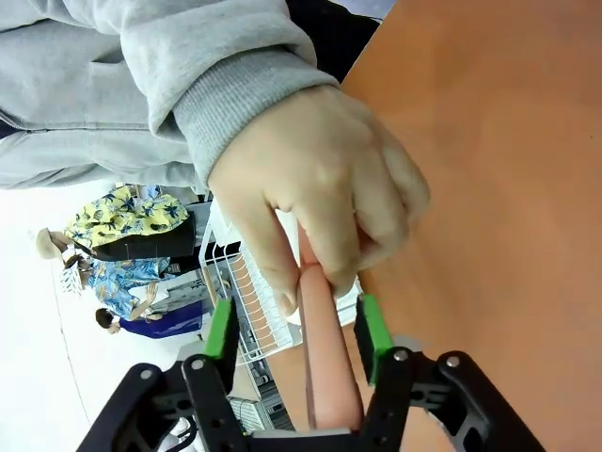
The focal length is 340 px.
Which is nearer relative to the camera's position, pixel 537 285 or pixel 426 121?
pixel 537 285

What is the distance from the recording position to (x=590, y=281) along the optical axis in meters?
0.24

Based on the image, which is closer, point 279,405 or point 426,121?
point 426,121

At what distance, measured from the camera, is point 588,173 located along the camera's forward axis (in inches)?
8.80

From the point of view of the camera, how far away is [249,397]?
1858mm

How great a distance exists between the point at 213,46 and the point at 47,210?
5.47 metres

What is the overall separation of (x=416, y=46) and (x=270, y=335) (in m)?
0.80

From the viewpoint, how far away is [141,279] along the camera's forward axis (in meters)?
2.06

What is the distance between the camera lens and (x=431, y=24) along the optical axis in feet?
1.07

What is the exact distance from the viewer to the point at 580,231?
0.787ft

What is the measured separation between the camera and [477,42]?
28.5 centimetres

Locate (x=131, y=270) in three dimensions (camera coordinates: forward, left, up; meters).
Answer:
(2.031, 1.116, -0.255)

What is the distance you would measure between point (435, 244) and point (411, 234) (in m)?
0.04

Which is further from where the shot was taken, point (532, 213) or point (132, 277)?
point (132, 277)

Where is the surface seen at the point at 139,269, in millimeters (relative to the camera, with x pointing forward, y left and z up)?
(2049, 1060, -249)

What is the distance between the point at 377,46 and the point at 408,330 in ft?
1.32

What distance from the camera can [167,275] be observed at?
2.26m

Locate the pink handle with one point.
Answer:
(329, 377)
